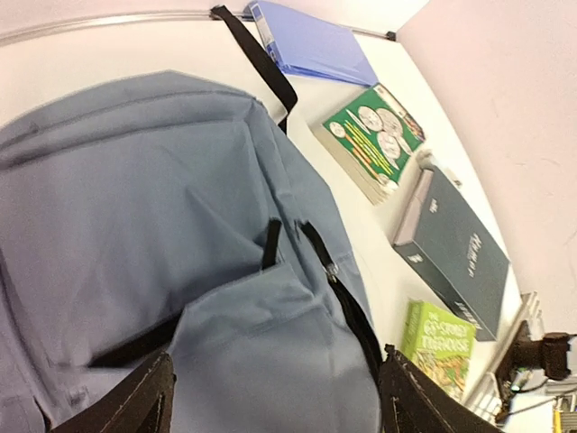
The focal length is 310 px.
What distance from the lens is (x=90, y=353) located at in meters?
0.17

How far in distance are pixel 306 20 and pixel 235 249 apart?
441 mm

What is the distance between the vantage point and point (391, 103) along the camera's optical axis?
0.47 metres

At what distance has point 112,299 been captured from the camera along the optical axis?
189mm

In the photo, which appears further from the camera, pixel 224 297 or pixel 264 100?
pixel 264 100

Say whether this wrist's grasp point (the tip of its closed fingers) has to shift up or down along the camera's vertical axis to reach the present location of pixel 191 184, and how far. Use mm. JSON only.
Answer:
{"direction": "up", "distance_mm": 74}

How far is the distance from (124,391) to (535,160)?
0.75m

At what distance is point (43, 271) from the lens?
0.551 feet

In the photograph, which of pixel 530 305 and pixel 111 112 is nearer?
pixel 111 112

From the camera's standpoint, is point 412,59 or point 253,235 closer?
point 253,235

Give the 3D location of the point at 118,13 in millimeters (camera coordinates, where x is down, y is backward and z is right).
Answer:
(-275, -327, -227)

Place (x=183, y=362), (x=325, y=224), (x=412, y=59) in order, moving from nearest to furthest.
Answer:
(x=183, y=362)
(x=325, y=224)
(x=412, y=59)

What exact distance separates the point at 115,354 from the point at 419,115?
2.035 ft

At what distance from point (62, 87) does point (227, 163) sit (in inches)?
8.55

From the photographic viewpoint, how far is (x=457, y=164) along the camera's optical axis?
570mm

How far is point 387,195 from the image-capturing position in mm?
381

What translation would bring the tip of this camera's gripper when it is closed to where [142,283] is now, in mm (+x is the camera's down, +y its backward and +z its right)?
(1, -111, -101)

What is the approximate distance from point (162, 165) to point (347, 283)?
206mm

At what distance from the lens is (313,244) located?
0.29m

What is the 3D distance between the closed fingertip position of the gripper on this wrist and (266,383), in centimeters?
18.2

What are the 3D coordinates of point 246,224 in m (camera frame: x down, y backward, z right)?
(0.011, -0.258, -0.029)

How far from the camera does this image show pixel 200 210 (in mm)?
242

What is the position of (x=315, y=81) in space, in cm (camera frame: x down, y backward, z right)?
(-19.6, -43.6, 5.2)

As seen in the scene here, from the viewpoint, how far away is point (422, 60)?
65.4cm

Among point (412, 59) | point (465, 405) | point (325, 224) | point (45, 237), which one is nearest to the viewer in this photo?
point (45, 237)

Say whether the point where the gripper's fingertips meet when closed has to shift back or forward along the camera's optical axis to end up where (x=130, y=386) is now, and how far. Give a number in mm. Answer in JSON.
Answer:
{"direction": "back", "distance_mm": 27}

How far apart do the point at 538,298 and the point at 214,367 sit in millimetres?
757
